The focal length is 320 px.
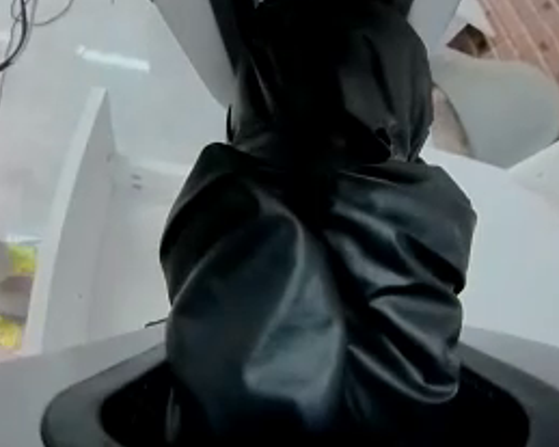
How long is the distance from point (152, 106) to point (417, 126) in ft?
3.814

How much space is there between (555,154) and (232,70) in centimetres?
53.5

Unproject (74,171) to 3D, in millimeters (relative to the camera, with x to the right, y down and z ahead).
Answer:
(-186, -40, 273)

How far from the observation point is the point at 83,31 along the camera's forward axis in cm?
103.0

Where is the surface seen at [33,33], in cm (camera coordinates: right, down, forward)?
(-95.6, -65.2, 95.6)

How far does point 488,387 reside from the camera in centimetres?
6.5

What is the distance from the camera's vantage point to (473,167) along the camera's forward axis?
0.444 m

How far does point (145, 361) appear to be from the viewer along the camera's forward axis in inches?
3.25

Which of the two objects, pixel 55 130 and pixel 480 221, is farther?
pixel 55 130

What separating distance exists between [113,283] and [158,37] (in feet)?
3.608

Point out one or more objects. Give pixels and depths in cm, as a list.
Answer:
- umbrella [316, 249]: 7.6 cm

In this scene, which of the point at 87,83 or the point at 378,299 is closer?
the point at 378,299

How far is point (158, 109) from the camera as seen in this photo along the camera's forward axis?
1082 mm

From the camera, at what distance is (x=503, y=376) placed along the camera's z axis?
0.065 meters

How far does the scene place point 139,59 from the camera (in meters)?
1.093

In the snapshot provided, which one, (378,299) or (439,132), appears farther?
(439,132)

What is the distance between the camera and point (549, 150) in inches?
15.82

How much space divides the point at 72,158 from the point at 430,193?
307mm
